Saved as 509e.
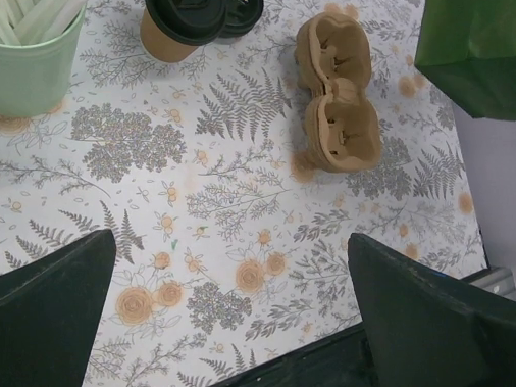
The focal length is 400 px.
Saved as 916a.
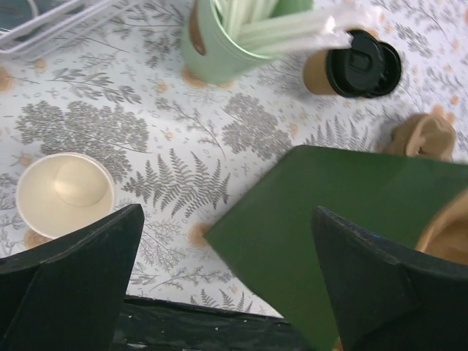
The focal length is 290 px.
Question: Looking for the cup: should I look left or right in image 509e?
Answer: left

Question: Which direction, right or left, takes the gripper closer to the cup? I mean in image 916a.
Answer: left

